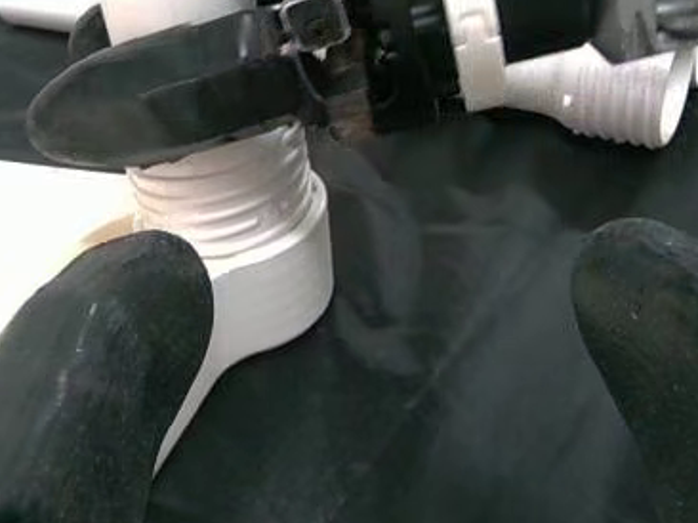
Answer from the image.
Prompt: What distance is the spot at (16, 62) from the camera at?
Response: Its depth is about 38.9 centimetres.

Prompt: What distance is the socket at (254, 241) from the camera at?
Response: Its depth is about 19.9 centimetres.

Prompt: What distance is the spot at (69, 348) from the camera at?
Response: Its depth is about 6.8 centimetres.

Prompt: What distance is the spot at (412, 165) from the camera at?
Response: Its depth is about 29.2 centimetres.

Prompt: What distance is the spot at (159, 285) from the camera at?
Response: Its depth is about 8.7 centimetres.

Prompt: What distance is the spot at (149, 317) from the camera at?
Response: Its depth is about 8.2 centimetres.

